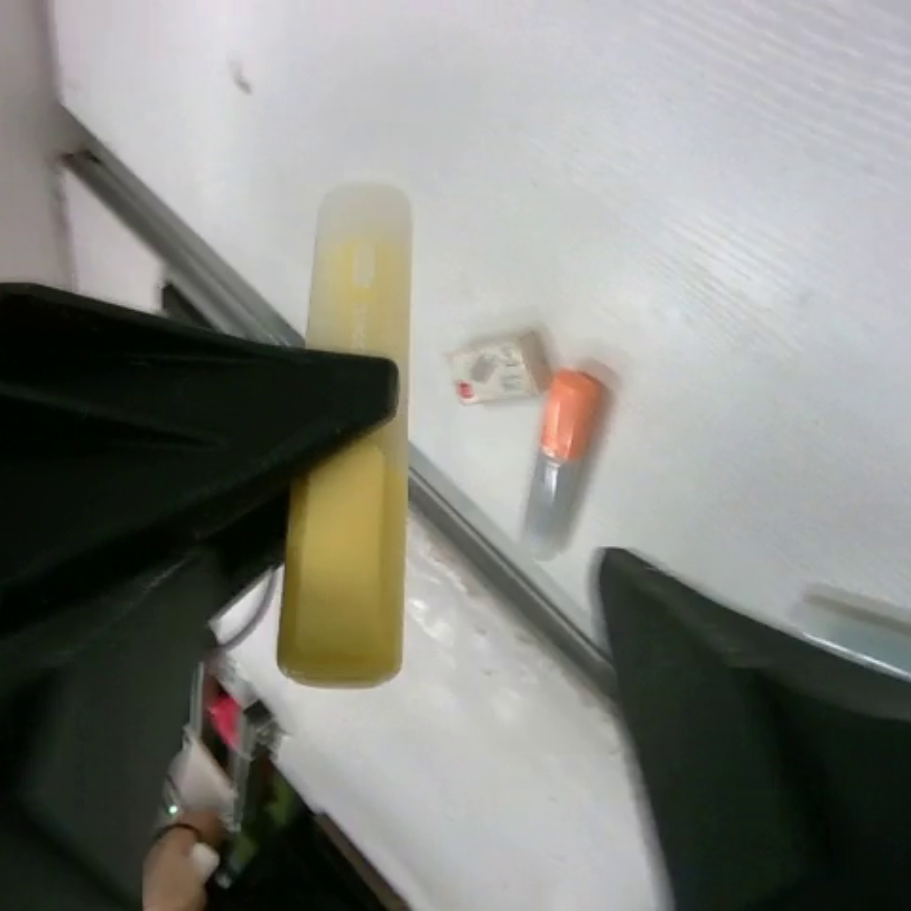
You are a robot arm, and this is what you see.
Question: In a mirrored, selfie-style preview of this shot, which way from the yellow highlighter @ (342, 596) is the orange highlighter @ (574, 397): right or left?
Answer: left

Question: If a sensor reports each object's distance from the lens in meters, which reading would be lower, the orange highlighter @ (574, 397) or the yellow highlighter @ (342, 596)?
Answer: the yellow highlighter

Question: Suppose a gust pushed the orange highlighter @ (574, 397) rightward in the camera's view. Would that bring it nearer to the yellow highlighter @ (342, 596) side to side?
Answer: no

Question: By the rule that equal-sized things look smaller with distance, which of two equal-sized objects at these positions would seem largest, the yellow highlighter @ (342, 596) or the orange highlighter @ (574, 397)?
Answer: the yellow highlighter

